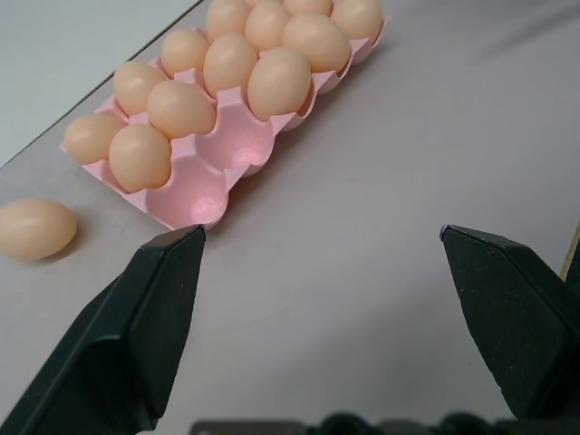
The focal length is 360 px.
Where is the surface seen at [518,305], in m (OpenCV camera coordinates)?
(0.045, 0.017, 0.070)

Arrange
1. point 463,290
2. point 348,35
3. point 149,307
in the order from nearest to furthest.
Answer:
point 149,307 < point 463,290 < point 348,35

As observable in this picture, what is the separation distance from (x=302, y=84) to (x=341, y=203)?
3.11 inches

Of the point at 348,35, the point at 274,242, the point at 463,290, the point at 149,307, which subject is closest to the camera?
the point at 149,307

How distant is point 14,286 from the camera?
221 mm

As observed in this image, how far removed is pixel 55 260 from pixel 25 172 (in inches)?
3.82

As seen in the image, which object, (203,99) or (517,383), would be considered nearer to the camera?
(517,383)

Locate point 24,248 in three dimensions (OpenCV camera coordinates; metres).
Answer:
(-0.158, 0.018, 0.208)

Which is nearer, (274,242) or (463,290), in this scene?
(463,290)

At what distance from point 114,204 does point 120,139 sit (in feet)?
0.18

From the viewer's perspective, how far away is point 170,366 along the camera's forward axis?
0.239ft

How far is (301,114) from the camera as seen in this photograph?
236 millimetres

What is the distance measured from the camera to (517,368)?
7.1cm

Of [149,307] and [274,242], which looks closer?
[149,307]

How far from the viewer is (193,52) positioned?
0.25m

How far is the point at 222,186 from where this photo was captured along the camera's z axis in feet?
0.72

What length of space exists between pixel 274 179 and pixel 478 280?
16.7 centimetres

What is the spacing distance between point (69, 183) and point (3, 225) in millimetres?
64

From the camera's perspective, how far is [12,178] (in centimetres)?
27.4

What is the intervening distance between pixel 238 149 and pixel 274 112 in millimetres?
34

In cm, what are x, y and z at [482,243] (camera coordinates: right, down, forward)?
(4.5, 0.6, 8.3)

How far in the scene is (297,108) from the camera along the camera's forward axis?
0.751ft

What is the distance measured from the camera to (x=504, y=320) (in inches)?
2.95
